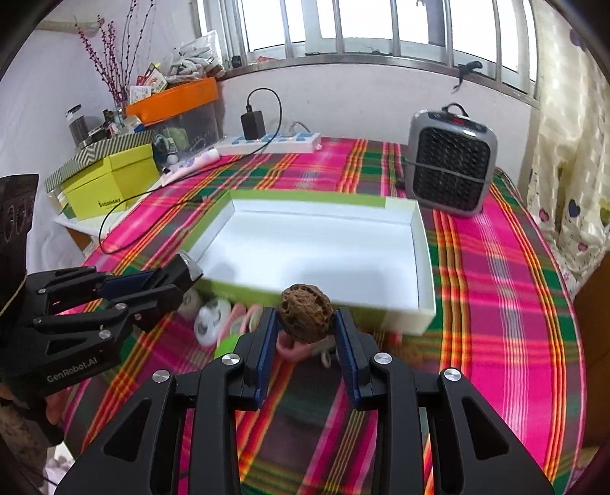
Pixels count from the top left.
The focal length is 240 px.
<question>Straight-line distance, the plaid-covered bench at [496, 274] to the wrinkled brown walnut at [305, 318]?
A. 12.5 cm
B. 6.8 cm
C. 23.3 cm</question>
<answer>C. 23.3 cm</answer>
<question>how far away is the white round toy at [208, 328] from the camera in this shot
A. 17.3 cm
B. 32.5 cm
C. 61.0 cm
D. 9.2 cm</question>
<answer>A. 17.3 cm</answer>
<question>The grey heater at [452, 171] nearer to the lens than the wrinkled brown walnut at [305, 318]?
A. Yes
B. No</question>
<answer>B. No</answer>
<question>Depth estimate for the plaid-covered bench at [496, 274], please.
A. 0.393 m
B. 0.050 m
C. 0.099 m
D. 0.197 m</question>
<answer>D. 0.197 m</answer>
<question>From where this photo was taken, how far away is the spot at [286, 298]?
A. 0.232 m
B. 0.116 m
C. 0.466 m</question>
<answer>B. 0.116 m</answer>
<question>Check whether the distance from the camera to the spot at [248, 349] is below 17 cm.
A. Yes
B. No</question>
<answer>A. Yes</answer>
